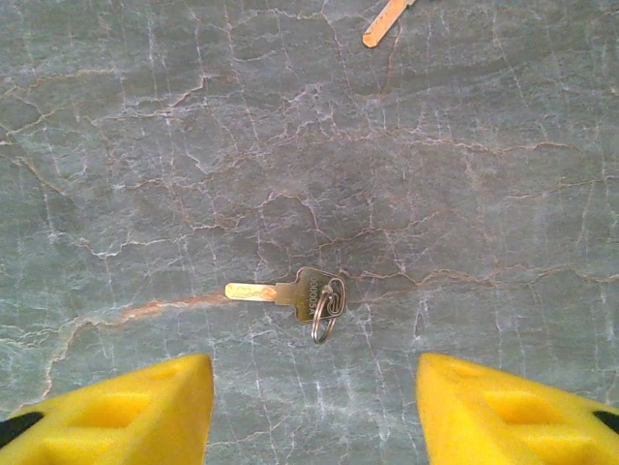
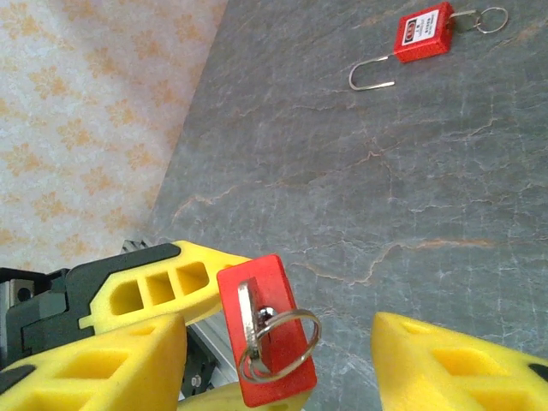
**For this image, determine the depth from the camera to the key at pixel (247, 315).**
3.4 inches

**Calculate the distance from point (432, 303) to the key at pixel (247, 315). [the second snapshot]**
8.6 inches

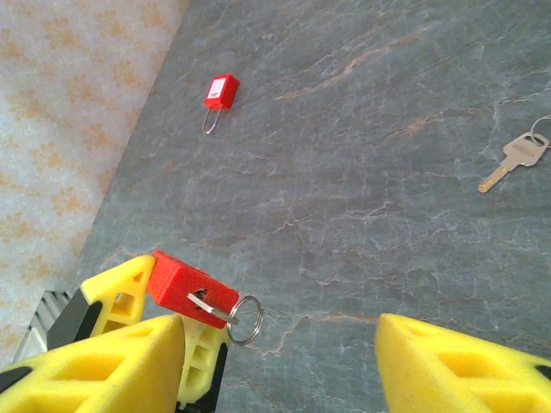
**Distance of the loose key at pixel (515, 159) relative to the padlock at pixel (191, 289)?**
9.2 inches

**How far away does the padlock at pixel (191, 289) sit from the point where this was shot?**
6.3 inches

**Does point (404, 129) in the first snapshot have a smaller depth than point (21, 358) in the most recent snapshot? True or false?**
True

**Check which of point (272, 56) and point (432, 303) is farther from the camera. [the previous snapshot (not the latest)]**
Point (272, 56)

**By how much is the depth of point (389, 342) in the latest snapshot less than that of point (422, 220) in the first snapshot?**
3.0 inches

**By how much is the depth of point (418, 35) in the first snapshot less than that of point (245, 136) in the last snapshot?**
10.9 inches

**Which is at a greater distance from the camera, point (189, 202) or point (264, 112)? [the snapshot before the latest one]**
Point (189, 202)

